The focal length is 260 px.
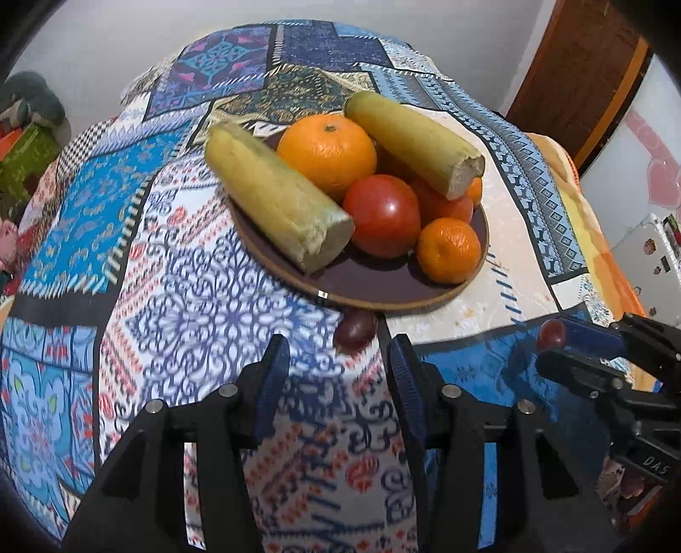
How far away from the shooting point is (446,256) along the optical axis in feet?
0.432

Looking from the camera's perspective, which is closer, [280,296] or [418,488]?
[418,488]

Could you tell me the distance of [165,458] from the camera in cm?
4.6

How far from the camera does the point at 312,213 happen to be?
11.9cm

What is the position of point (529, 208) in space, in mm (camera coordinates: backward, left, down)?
(-206, -187, -65)

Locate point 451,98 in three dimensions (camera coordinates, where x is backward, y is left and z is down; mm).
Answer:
(-319, -174, -278)

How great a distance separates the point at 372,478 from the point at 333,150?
0.173m

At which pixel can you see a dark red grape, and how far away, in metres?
[356,330], 0.123 metres

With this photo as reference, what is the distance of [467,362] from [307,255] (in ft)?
0.358

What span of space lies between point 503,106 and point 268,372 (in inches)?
98.17

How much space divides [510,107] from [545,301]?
229.0 cm

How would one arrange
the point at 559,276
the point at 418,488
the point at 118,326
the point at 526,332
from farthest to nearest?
the point at 559,276 → the point at 526,332 → the point at 118,326 → the point at 418,488

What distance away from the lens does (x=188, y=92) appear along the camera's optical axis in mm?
280

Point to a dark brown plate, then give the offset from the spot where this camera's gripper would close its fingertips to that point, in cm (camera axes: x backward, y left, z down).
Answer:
(382, 293), offset (-1.1, -2.3, -2.4)

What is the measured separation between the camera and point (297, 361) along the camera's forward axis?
0.402 ft

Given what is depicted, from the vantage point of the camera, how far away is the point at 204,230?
0.159 metres

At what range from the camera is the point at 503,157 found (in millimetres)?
229

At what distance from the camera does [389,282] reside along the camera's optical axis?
15.2cm

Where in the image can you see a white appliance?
(647, 263)

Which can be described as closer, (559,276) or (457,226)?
(457,226)
